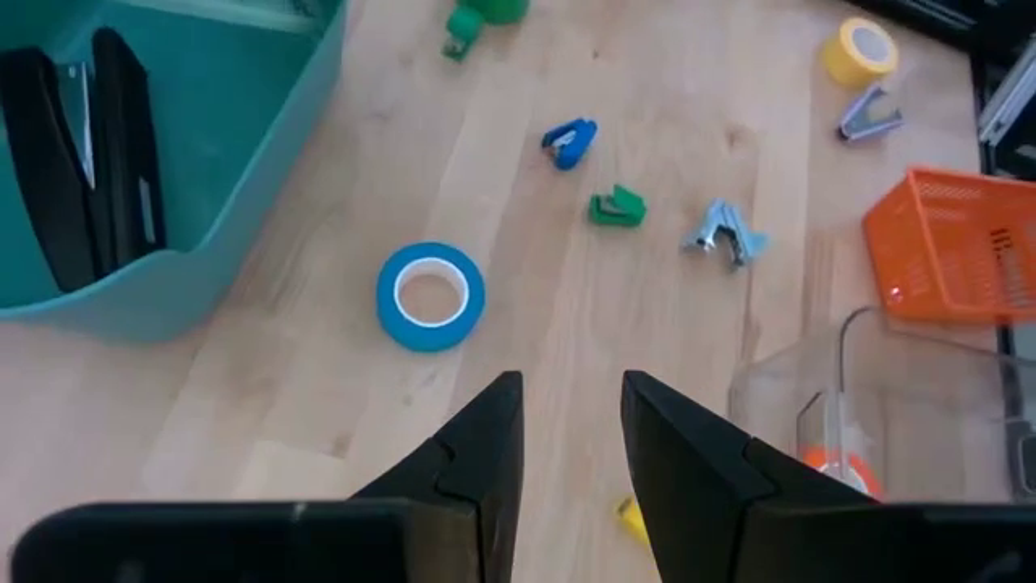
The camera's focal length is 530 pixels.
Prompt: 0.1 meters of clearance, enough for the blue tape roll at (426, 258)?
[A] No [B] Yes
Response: [B] Yes

